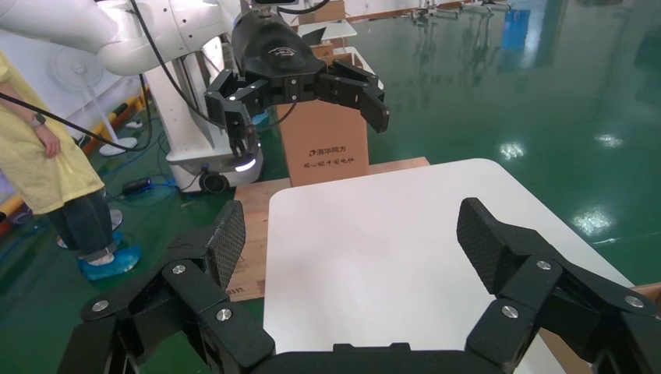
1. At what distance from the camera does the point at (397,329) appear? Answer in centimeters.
41.8 cm
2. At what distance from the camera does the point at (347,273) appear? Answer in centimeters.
49.6 cm
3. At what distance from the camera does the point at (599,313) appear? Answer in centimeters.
8.9 cm
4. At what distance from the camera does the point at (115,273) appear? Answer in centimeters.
143.4 cm
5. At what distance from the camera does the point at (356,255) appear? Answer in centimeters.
52.7 cm
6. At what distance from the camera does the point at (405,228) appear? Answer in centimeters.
57.3 cm
